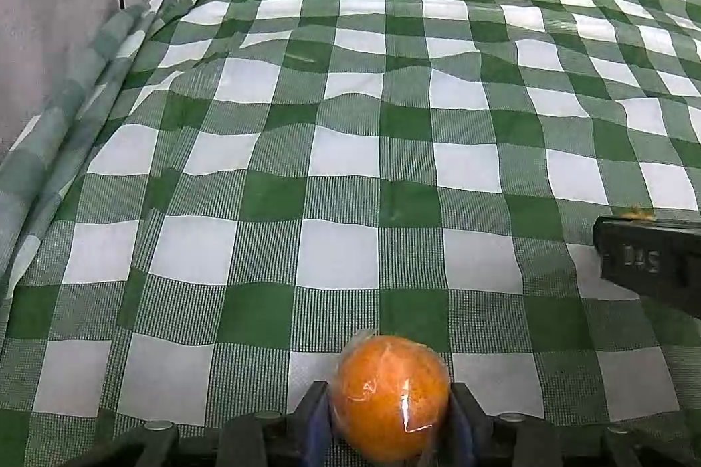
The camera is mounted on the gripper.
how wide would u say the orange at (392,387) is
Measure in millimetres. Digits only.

32

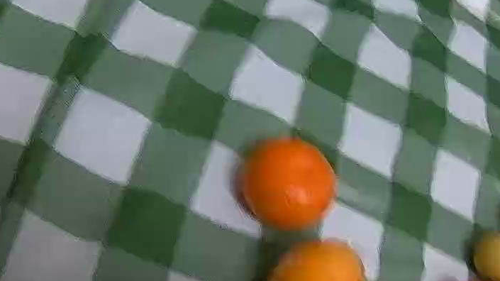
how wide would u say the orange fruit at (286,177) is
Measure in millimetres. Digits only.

39

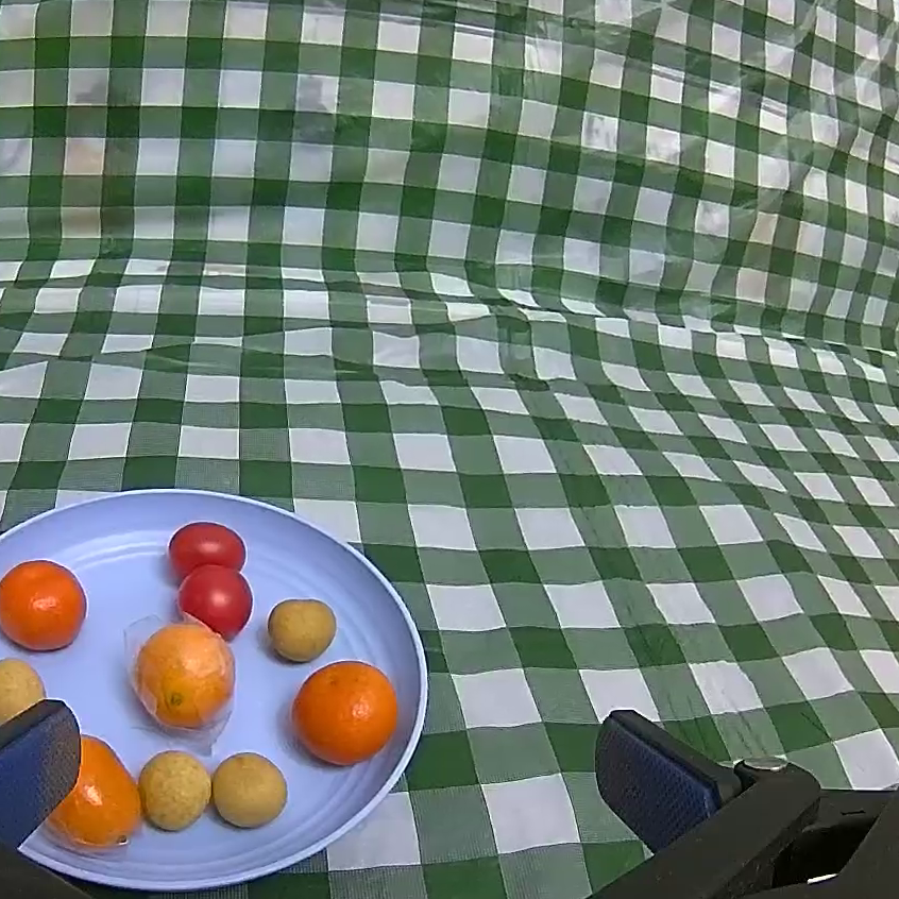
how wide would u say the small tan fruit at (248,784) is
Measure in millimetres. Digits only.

25

